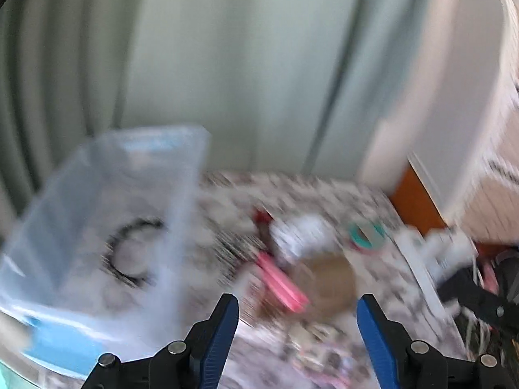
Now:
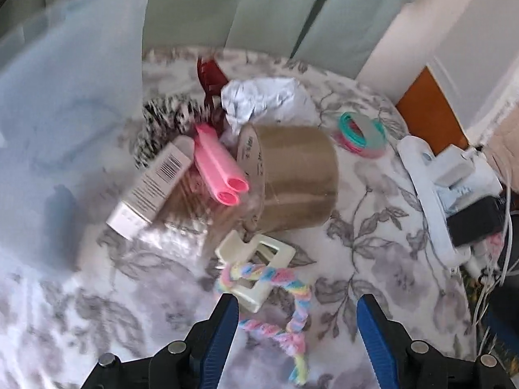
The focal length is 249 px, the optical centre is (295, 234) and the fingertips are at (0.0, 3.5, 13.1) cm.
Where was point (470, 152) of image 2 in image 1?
[447, 231]
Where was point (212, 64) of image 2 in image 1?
[264, 212]
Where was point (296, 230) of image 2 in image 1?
[334, 315]
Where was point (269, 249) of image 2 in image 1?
[321, 333]
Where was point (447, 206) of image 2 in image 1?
[435, 278]
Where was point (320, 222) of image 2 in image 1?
[349, 308]
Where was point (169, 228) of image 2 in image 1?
[260, 328]
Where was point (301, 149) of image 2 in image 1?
[333, 271]
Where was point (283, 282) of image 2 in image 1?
[334, 349]
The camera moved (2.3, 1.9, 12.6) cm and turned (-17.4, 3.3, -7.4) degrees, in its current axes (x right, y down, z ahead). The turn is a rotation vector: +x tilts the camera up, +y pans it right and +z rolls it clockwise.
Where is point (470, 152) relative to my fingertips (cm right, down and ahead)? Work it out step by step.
Match in image 1: (447, 231)
Lens distortion: too large to triangulate
Estimated depth ~ 23.1 cm
Right of the camera ~ 20.8 cm
Down from the camera ~ -9.7 cm
From the fingertips = (right, down, depth) - fingertips = (20.8, -9.7, 23.1) - (0.0, 3.5, 13.1) = (20.8, -13.2, 10.0) cm
Between the fingers? no
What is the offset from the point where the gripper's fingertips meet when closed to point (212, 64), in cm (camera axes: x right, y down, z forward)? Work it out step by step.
Match in image 1: (264, 212)
Lens distortion: too large to triangulate
Estimated depth ~ 16.8 cm
Right of the camera ~ -7.1 cm
Down from the camera ~ -14.6 cm
From the fingertips = (right, down, depth) - fingertips = (-7.1, -14.6, 16.8) - (0.0, 3.5, 13.1) = (-7.1, -18.1, 3.7) cm
Between the fingers? no
